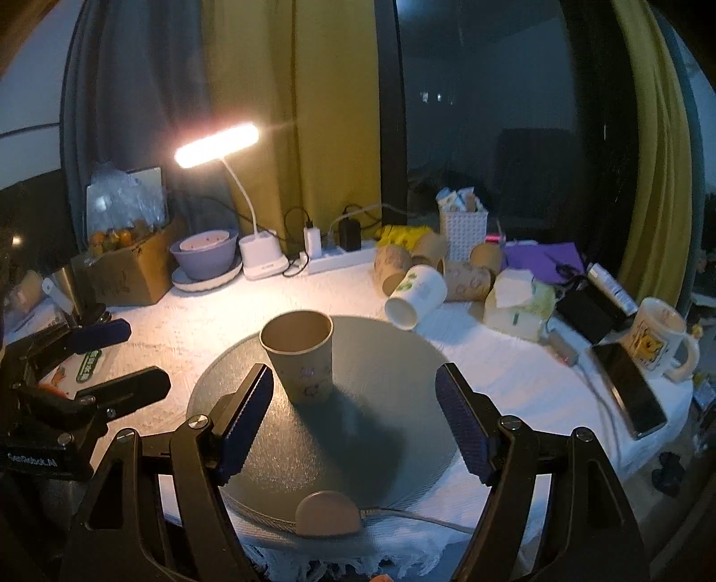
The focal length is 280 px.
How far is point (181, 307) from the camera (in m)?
0.463
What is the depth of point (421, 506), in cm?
16.9
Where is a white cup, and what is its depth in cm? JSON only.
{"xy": [421, 292], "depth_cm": 36.8}
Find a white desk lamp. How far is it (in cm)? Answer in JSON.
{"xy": [262, 255], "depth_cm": 59.3}
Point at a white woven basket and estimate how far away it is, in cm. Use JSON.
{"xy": [466, 229], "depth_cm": 53.7}
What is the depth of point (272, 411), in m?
0.265
